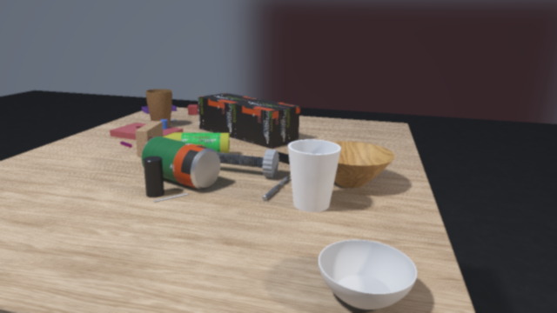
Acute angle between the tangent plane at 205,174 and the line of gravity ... 0°
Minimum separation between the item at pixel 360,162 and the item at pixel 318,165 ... 1.7 centimetres
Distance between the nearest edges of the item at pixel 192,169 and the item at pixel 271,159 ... 2.9 centimetres
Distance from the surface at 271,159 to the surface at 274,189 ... 6.2 centimetres
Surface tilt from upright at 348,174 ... 39°
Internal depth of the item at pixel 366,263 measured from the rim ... 3.1 centimetres
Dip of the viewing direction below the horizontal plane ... 18°
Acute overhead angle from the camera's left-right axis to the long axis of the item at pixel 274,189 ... 67°
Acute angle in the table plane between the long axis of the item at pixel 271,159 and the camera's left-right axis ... 15°
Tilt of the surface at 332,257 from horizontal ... 63°
